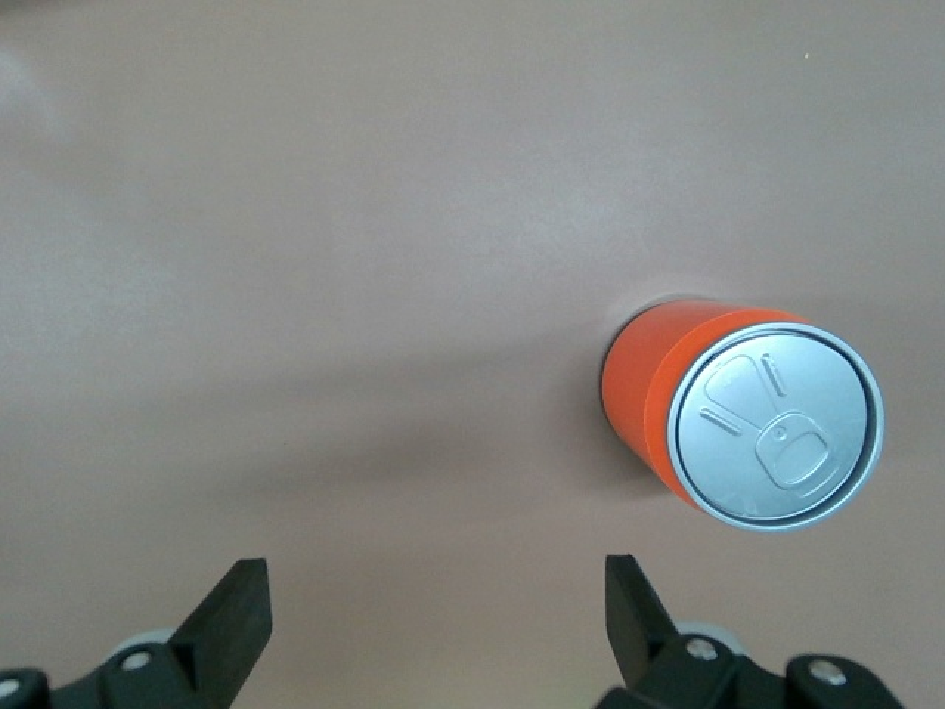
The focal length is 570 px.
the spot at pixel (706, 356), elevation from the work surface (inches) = 7.8
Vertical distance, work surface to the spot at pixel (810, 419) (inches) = 7.9
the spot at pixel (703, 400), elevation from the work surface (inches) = 7.9
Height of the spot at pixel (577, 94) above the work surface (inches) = 0.0
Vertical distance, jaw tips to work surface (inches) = 18.5
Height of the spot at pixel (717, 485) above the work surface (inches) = 7.9
